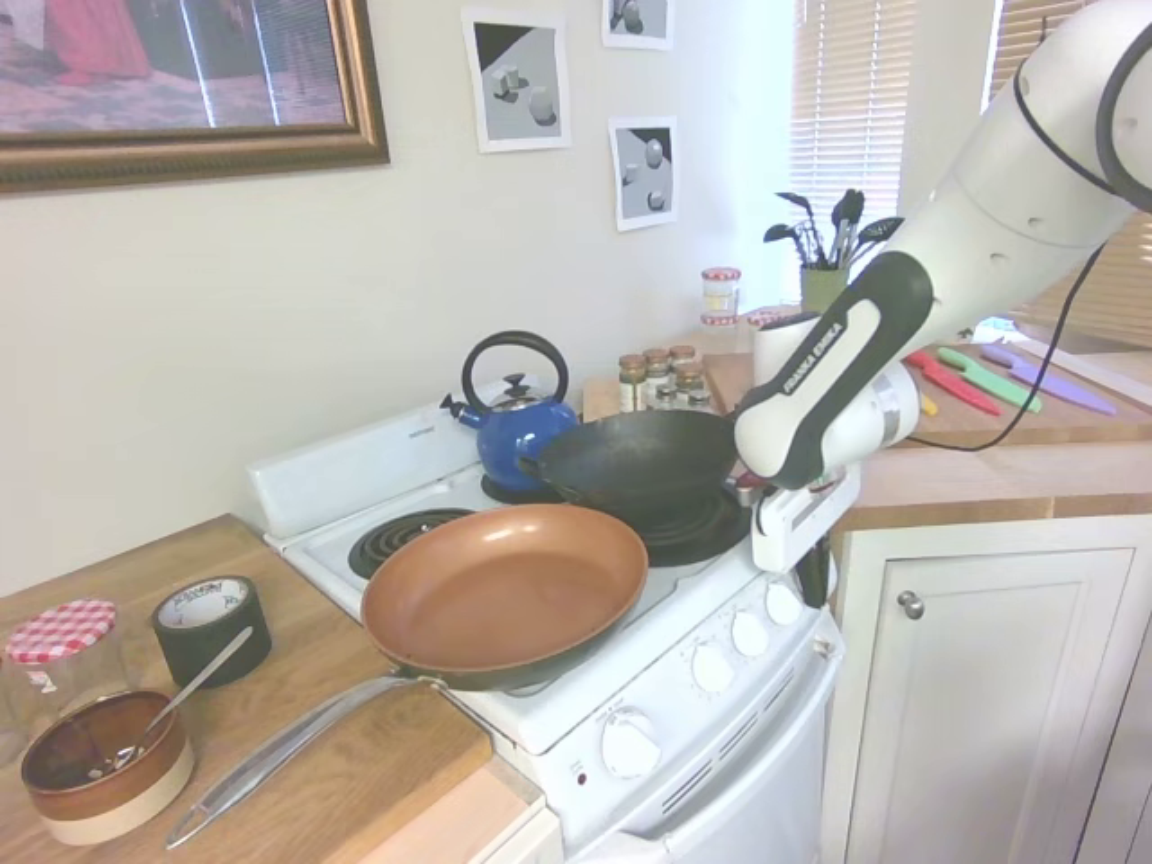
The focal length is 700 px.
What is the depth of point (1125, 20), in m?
0.372
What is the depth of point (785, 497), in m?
0.741
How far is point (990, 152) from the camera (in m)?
0.438
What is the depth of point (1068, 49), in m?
0.392
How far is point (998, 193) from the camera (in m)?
0.439
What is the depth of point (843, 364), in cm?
54.2
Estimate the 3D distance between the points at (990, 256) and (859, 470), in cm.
41.8
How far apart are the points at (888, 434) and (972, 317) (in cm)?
17.0
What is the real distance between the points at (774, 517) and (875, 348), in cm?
25.9
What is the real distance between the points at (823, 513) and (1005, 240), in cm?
40.5
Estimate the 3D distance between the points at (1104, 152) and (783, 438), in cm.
29.2
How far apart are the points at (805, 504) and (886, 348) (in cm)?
29.3
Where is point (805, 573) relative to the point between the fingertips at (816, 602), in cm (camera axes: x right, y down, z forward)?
-2.1, -3.9, -2.4
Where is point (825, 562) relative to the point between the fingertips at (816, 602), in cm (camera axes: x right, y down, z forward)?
0.4, -5.1, -2.0
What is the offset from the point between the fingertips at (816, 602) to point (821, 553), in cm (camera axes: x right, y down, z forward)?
-0.4, -6.3, -3.0
